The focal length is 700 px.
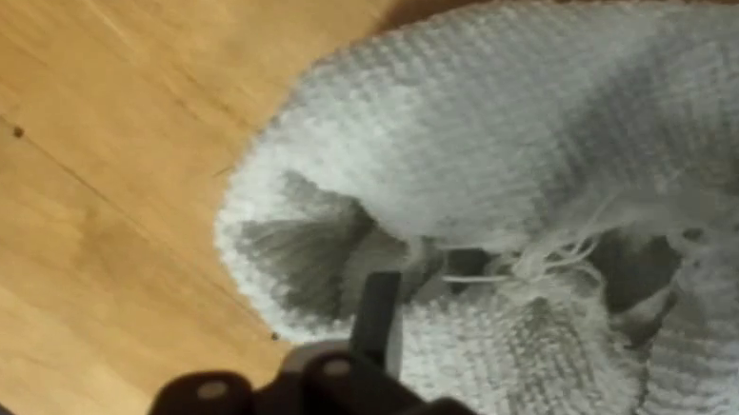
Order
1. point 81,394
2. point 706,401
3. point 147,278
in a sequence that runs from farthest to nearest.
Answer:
point 81,394 → point 147,278 → point 706,401

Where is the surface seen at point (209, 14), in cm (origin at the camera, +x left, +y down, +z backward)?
(5.7, -6.9, -25.9)

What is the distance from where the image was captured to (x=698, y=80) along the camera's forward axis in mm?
159

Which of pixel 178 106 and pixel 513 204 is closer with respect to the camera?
pixel 513 204

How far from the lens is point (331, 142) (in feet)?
0.548

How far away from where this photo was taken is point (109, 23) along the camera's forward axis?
274mm

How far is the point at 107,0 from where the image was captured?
0.270m

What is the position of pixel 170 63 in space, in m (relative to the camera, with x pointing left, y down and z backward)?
(0.073, -0.054, -0.272)

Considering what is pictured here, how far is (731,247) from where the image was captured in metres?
0.160

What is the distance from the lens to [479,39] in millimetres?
161

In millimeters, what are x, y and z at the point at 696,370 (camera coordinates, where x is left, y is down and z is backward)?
(-77, 39, -157)

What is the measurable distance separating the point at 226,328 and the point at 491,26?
0.669ft

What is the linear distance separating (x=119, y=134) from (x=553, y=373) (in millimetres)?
200

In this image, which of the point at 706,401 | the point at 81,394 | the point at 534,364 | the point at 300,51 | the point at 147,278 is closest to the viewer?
the point at 706,401

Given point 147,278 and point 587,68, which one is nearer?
point 587,68

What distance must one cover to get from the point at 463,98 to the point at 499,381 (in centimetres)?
7.6

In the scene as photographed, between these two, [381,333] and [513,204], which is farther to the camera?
[513,204]

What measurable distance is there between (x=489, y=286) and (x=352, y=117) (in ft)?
0.190

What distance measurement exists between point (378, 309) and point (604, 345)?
7.2 cm

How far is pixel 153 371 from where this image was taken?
1.120 ft

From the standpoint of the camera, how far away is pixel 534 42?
0.160 meters

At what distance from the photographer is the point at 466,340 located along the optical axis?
182 mm

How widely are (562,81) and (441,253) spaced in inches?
2.13
